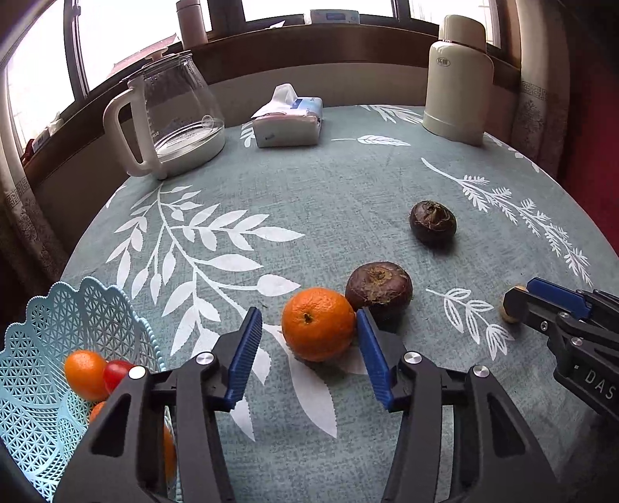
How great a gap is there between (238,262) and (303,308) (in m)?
0.09

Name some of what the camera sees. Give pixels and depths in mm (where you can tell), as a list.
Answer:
- dark brown fruit (380, 288): 129 mm
- orange (318, 323): 110 mm
- light blue lattice basket (46, 336)
- glass kettle (170, 115)
- cream thermos (459, 79): 247 mm
- tissue pack (288, 123): 294 mm

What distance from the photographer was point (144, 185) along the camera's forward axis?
30.6cm

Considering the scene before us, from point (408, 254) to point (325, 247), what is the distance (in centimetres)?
6.4

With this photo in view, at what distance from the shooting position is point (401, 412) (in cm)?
9.9

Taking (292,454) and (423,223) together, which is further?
(423,223)

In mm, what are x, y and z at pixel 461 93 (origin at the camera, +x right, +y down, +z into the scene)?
(253, -264, 262)

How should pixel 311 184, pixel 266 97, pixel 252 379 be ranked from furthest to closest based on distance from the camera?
pixel 266 97
pixel 311 184
pixel 252 379

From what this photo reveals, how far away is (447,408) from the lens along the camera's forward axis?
94 millimetres

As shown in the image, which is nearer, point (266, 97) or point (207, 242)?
point (207, 242)

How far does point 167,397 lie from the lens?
61 millimetres

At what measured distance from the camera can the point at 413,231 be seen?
0.18 m

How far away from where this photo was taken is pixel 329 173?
0.25 meters

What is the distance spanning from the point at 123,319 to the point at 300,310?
113 mm

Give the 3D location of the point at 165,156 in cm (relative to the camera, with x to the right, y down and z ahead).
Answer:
(-21.7, -14.9, 29.4)

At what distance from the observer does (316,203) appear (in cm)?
21.8

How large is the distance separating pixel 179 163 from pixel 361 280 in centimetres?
31.8

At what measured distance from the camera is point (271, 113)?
293mm
